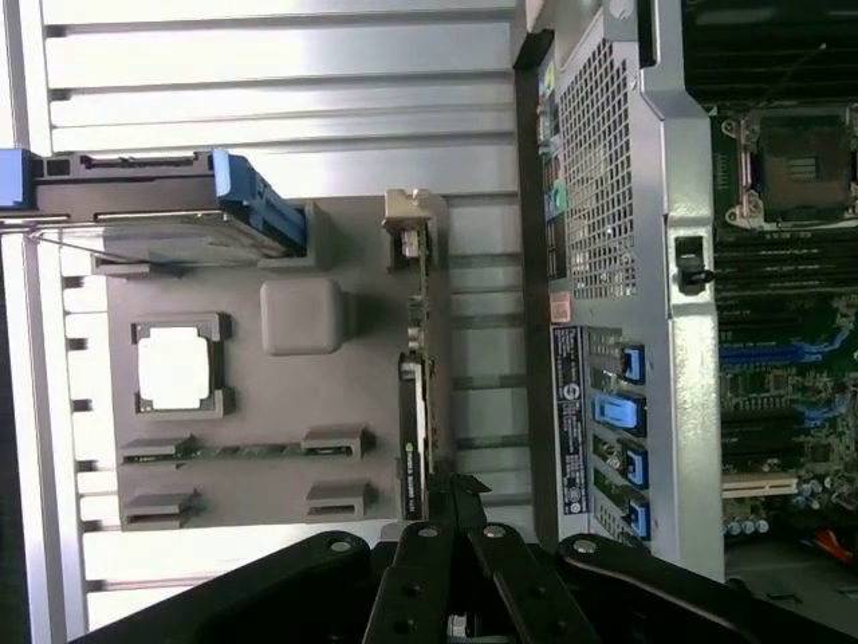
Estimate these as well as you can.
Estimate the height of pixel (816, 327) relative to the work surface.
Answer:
It's 2.3 cm up.
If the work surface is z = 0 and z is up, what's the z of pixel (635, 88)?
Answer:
Its height is 15.3 cm.
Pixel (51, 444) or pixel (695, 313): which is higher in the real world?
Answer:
It's pixel (695, 313).
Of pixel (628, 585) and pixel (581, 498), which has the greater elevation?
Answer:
Pixel (628, 585) is higher.
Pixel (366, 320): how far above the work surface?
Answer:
Its height is 0.0 cm.
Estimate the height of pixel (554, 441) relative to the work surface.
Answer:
Its height is 1.8 cm.
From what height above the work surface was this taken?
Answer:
The camera is at 34.8 cm.
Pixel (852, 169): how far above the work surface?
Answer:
Its height is 2.6 cm.
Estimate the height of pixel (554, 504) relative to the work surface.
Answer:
It's 1.6 cm up.
